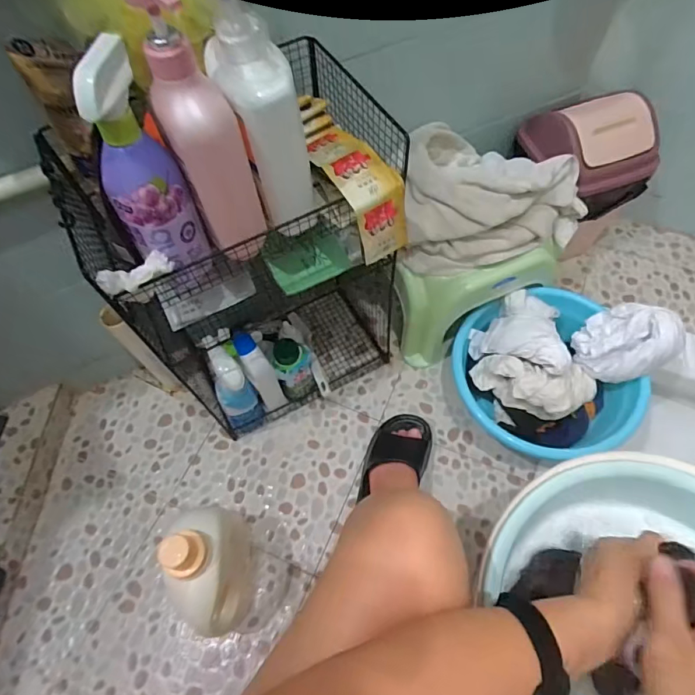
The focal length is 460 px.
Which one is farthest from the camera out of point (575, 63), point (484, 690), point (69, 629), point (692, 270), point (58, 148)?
point (692, 270)

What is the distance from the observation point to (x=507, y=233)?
2.541ft

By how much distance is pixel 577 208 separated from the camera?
32.24 inches

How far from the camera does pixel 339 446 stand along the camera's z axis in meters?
0.89

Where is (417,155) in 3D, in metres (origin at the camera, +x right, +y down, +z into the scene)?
(0.113, -0.311, 0.747)

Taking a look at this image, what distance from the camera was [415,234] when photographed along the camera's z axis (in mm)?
753

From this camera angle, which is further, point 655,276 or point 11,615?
point 655,276

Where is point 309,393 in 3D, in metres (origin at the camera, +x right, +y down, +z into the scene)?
(-0.075, 0.093, 0.921)

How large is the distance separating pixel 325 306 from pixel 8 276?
60.5cm

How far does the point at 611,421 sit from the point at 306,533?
57.2 cm

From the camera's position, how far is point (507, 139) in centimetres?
89.7

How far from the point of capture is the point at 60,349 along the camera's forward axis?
42.04 inches

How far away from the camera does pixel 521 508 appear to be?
495mm

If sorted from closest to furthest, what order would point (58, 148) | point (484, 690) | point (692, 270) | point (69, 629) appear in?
point (484, 690) → point (58, 148) → point (69, 629) → point (692, 270)

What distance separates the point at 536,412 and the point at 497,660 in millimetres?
583

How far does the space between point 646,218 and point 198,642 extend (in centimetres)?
126.2

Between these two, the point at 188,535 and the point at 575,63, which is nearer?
the point at 188,535

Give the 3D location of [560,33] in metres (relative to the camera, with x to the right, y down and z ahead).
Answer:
(0.372, -0.548, 0.807)

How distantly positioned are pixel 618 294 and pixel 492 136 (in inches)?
17.43

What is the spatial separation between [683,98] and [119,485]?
1299 millimetres

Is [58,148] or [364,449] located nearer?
[58,148]

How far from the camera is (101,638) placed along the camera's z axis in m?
0.75

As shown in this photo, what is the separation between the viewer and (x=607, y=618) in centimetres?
34.7
